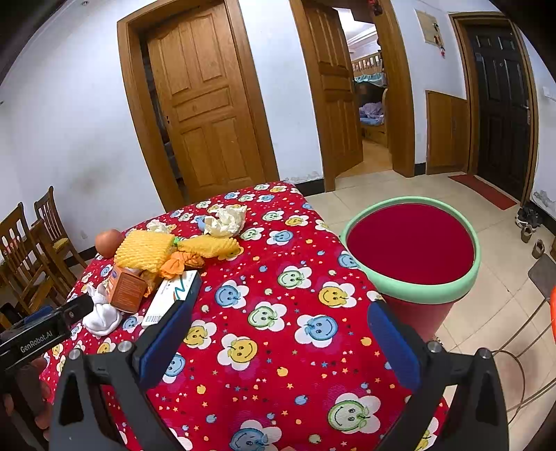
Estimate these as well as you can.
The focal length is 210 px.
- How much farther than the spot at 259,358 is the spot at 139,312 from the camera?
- Approx. 6.7cm.
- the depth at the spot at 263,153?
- Approx. 147.4cm.
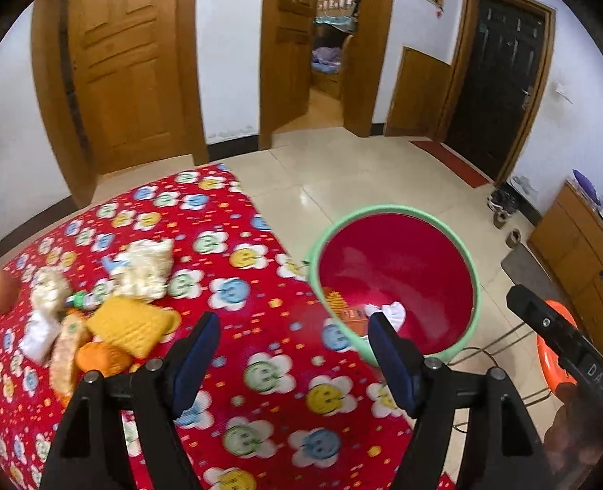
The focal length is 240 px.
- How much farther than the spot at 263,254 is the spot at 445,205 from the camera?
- Approx. 107.8cm.
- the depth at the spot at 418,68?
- Approx. 148.2cm.
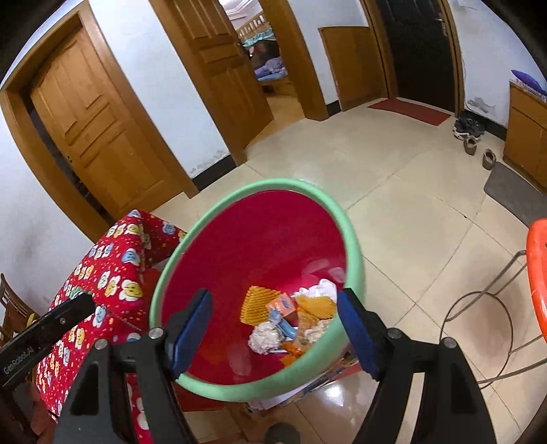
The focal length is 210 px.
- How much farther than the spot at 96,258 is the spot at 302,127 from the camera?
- Approx. 135.8cm.
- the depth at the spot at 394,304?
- Approx. 57.6cm.
